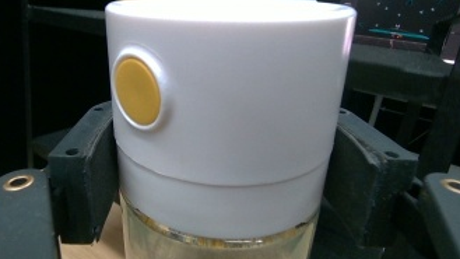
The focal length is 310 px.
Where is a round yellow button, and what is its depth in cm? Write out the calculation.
Location: (134, 81)
Endpoints: (131, 57), (144, 124)
Apparent size = sqrt((144 - 131)**2 + (124 - 57)**2) = 68 px
True size ~ 1.4 cm
Depth = focal length * true size / apparent size = 310 * 1.4 / 68 = 6.4 cm
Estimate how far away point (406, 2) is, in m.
1.541
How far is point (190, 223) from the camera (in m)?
0.067
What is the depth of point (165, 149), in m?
0.064
